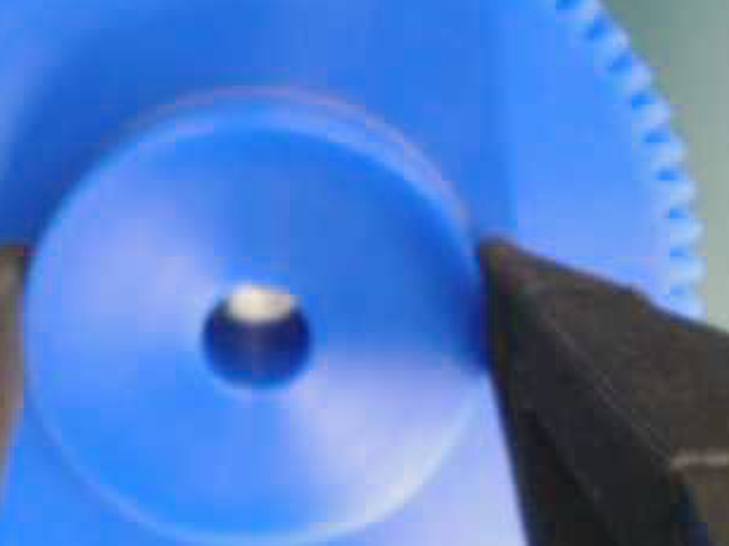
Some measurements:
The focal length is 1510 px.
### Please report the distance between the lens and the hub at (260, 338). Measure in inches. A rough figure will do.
7 in

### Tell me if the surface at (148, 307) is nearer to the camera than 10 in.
yes

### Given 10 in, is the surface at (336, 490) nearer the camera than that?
yes

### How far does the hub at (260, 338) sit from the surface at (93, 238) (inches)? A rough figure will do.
1 in

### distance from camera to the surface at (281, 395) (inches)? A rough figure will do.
6 in

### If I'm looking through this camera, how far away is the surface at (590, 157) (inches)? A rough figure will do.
7 in

